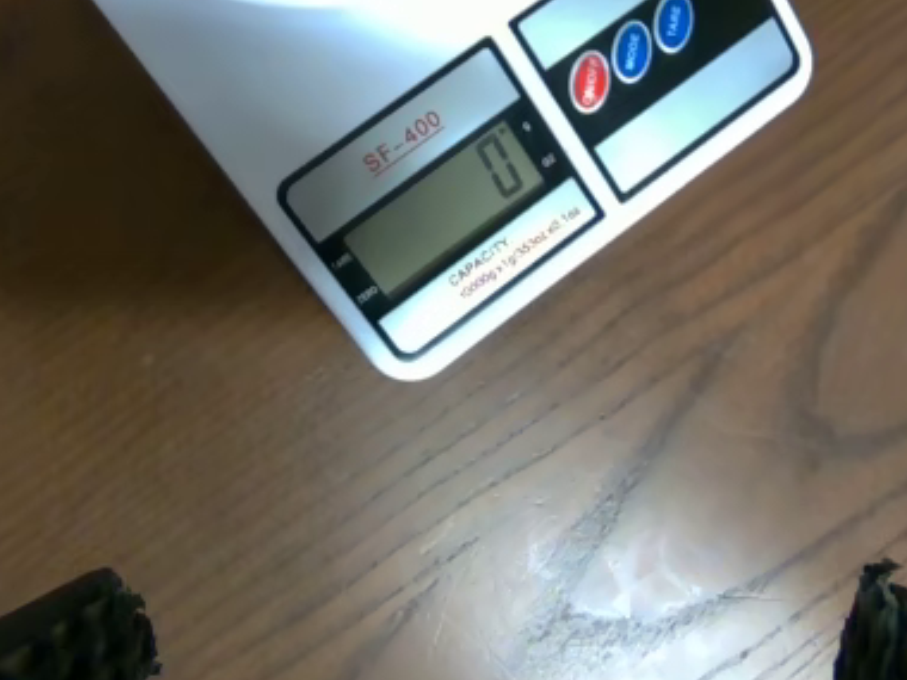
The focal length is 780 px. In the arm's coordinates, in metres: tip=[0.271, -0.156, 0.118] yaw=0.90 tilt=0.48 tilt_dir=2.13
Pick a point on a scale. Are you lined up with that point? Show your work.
Scale: pixel (454, 89)
Spot straight below the gripper: (419, 468)
Error right in the picture: about 0.006 m
Error up in the picture: about 0.100 m
Picture right, in the arm's axes = (cos(yaw), sin(yaw)) = (cos(0.90), sin(0.90)) = (0.622, 0.783)
Picture up, in the arm's axes = (-sin(yaw), cos(yaw)) = (-0.783, 0.622)
Move = error right * picture right + error up * picture up = 0.006 * (0.622, 0.783) + 0.100 * (-0.783, 0.622) = (-0.075, 0.067) m
Goal = tip + move = (0.271, -0.156) + (-0.075, 0.067) = (0.196, -0.089) m
Distance to move = sqrt((-0.075)^2 + 0.067^2) = 0.101 m
Lined up (within 0.02 m)? 0.101 >= 0.02, so no
